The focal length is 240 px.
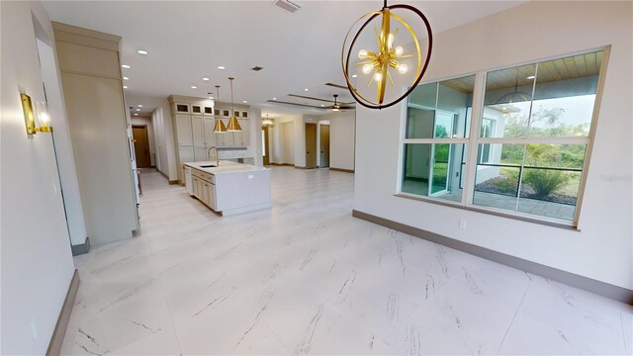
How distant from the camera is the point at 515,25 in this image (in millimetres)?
2539

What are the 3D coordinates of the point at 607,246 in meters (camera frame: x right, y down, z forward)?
(2.68, 0.63, 2.19)

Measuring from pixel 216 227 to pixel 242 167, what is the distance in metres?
1.57

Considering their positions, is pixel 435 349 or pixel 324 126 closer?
pixel 435 349

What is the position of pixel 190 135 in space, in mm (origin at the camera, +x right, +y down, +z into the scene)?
(-4096, -1365, 7730)

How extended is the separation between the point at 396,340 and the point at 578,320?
1556 millimetres

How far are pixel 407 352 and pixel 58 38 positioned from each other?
4.85 m

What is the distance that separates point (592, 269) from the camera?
2.27 meters

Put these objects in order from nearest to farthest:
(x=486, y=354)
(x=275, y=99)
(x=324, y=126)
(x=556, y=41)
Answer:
(x=486, y=354) → (x=556, y=41) → (x=275, y=99) → (x=324, y=126)

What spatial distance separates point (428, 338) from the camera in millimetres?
1751

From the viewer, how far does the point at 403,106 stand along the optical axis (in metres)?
3.58

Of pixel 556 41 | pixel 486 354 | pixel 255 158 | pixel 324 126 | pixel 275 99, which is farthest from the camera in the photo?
pixel 324 126

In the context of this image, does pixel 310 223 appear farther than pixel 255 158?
No

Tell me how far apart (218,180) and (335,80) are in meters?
3.40

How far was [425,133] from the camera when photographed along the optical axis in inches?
141

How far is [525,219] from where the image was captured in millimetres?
2619

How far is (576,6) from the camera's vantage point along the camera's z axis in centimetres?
221

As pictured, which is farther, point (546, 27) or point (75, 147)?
point (75, 147)

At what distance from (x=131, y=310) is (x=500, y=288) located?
343 cm

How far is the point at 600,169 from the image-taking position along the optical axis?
217 centimetres

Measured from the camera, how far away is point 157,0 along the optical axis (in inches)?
96.1

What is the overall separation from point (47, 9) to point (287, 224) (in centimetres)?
386

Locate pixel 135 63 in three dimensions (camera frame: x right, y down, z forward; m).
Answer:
(-3.27, -2.07, 4.31)
